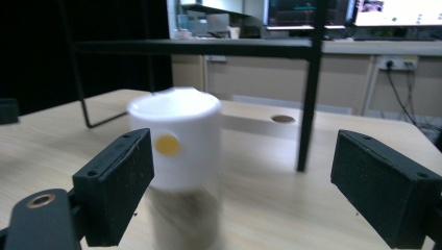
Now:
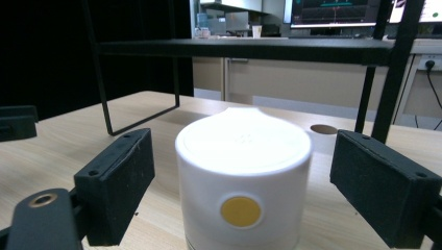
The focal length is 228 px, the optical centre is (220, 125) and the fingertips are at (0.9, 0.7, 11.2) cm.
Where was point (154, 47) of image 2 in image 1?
[130, 45]
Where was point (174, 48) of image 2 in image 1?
[146, 47]
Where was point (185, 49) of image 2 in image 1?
[155, 48]
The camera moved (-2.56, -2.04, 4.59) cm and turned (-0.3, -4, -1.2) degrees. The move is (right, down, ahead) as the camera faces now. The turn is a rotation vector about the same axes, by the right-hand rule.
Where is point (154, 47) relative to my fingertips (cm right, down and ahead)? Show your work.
In image 1: (130, 45)
Lens distortion: small
With the camera's turn undone = (130, 45) rotated by (0.3, 4, 1.2) degrees = (149, 44)
Disparity in x = 149 - 154 = -5 px, too small to triangulate
Depth ~ 29.3 cm
Right of the camera = (x - centre x) * depth / focal length = (154 - 220) * 29.3 / 228 = -8.5 cm
Down from the camera = (y - centre y) * depth / focal length = (47 - 125) * 29.3 / 228 = -10.0 cm
Offset = (right, down, depth) - fingertips = (-8.5, -10.0, 29.3) - (0.9, 0.7, 11.2) = (-9.4, -10.7, 18.1) cm
Would the fingertips close on that exact spot? no
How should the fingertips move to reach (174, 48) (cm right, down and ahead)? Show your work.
In image 1: (146, 47)
Lens distortion: small
With the camera's turn undone = (146, 47) rotated by (0.3, 4, 1.2) degrees = (165, 46)
Disparity in x = 165 - 174 = -9 px, too small to triangulate
Depth ~ 27.6 cm
Right of the camera = (x - centre x) * depth / focal length = (174 - 220) * 27.6 / 228 = -5.6 cm
Down from the camera = (y - centre y) * depth / focal length = (48 - 125) * 27.6 / 228 = -9.3 cm
Offset = (right, down, depth) - fingertips = (-5.6, -9.3, 27.6) - (0.9, 0.7, 11.2) = (-6.5, -10.0, 16.4) cm
Would the fingertips close on that exact spot? no
